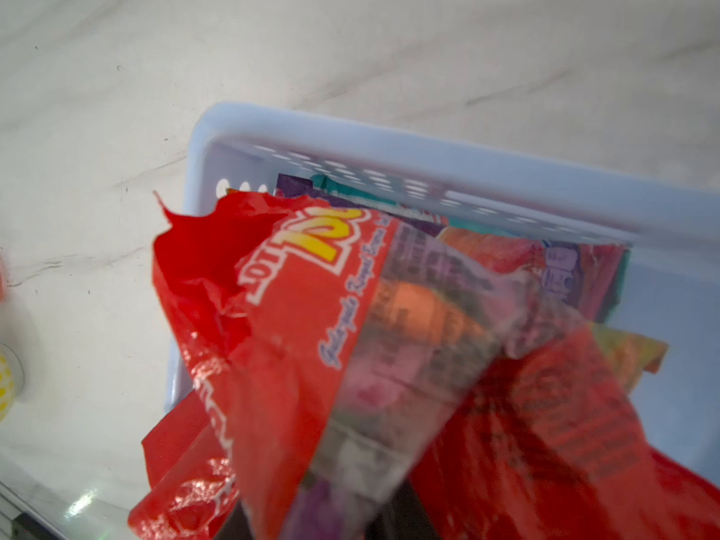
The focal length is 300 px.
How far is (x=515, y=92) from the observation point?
0.507 ft

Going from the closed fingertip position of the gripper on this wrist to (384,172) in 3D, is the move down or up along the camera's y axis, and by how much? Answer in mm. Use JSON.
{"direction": "up", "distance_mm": 80}

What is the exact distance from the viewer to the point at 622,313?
16.2cm

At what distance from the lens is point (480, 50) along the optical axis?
154 mm

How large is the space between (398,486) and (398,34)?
18.3cm

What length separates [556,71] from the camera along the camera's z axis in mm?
150

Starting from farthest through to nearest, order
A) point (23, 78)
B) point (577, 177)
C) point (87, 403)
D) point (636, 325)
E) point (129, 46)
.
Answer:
1. point (87, 403)
2. point (23, 78)
3. point (129, 46)
4. point (636, 325)
5. point (577, 177)

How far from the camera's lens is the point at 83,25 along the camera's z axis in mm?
195

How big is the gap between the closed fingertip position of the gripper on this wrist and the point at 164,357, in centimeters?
20.4

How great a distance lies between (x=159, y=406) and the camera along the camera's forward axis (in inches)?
9.52

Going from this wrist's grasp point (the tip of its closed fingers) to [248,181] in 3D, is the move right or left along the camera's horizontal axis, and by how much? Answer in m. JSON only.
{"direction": "left", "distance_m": 0.042}

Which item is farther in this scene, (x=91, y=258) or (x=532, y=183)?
(x=91, y=258)

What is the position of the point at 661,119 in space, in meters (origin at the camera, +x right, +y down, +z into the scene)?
(0.129, -0.061, 0.147)

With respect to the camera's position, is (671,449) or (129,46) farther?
(129,46)

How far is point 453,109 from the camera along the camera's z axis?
161 millimetres

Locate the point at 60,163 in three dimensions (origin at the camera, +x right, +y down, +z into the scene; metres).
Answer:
(-0.245, -0.081, 0.220)

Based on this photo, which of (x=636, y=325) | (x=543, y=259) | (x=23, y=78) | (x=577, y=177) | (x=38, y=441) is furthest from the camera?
(x=38, y=441)

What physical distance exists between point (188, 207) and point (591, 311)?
6.44 inches

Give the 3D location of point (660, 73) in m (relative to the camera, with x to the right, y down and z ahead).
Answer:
(0.127, -0.078, 0.144)

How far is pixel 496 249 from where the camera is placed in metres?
0.129

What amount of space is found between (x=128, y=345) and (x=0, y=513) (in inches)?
13.83

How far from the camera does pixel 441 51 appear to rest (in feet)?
0.516

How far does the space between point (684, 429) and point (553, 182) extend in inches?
6.37

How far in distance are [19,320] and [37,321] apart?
1.12 inches

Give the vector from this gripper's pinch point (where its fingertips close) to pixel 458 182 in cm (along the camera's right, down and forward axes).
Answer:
(3.8, -7.5, -0.2)

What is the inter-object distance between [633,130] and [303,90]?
16.1cm

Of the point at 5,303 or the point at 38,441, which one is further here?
the point at 38,441
